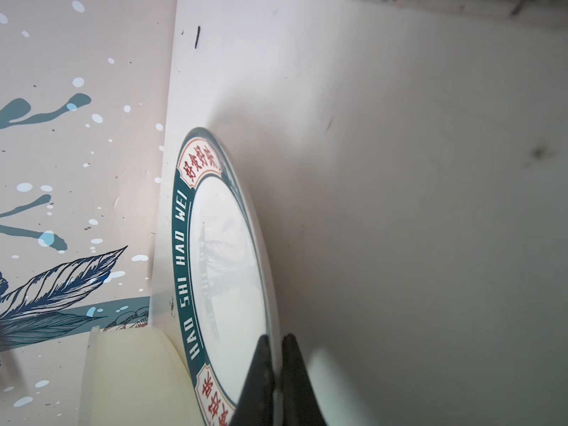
Find the distance between pixel (390, 226) and the camera.
(A) 1.4 inches (B) 0.7 inches (C) 2.8 inches
Answer: C
Compute the depth of pixel (373, 81) in camera coordinates.
(A) 5.4 inches (B) 2.9 inches (C) 9.9 inches (D) 1.6 inches
Answer: B
For this image, determine the depth of pixel (419, 139).
(A) 4.9 inches (B) 1.3 inches (C) 2.5 inches (D) 9.3 inches
Answer: C
Estimate how far pixel (390, 226) lies from pixel (378, 96) in the physical scene.
(A) 0.7 inches (B) 1.5 inches
Answer: B
I'd like the distance from the camera to pixel (73, 190).
(A) 12.6 inches (B) 6.9 inches
Answer: A
Quick one: depth of pixel (155, 387)?
(A) 3.0 inches (B) 8.5 inches (C) 14.4 inches (D) 5.1 inches
Answer: B
Let me know the depth of pixel (395, 345).
(A) 5.1 inches (B) 2.8 inches
Answer: B
Any idea how far pixel (73, 190) is from pixel (419, 139)?
(A) 10.3 inches (B) 16.3 inches
Answer: B
